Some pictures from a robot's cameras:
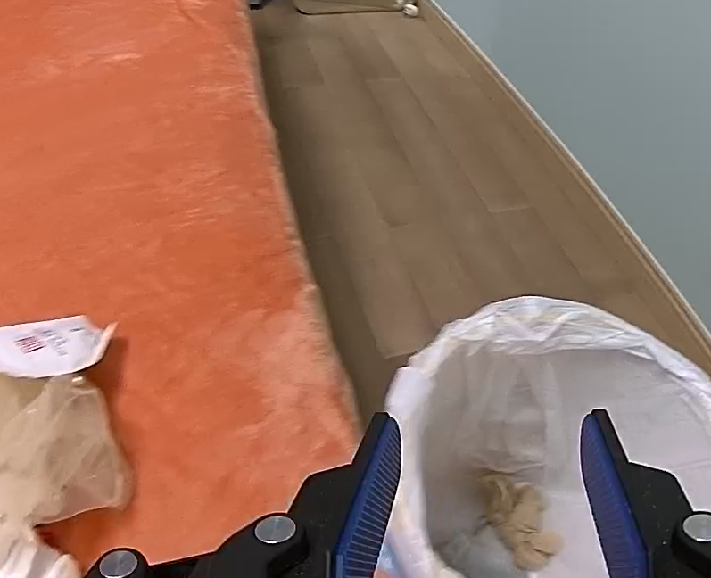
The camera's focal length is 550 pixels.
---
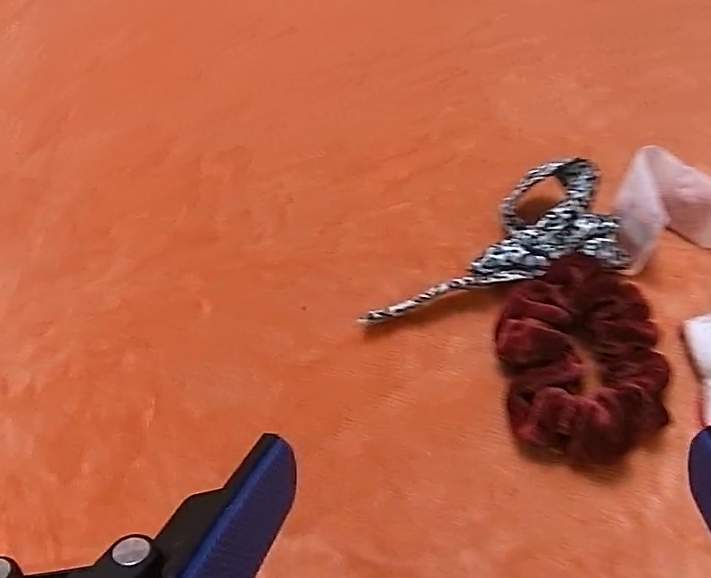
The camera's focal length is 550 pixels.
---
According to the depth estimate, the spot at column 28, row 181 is 0.332 metres from the camera.
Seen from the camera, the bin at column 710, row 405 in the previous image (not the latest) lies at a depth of 0.332 metres.
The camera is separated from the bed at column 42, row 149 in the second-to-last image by 0.512 metres.
